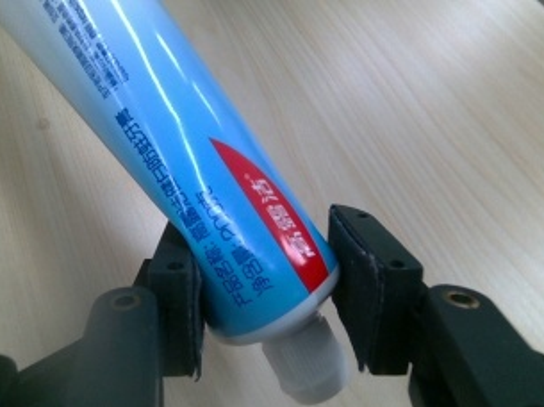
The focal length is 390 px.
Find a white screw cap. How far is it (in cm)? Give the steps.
Position in the image: (309, 356)
Endpoints: (294, 333), (326, 398)
Size in pixels = √((326 - 294)² + (398 - 333)²) = 72 px
Real size ≈ 1.6 cm
Depth = focal length · real size / size in pixels = 390 · 1.6 / 72 = 8.7 cm
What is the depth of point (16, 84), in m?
0.18
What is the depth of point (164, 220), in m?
0.17
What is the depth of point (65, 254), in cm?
15.4
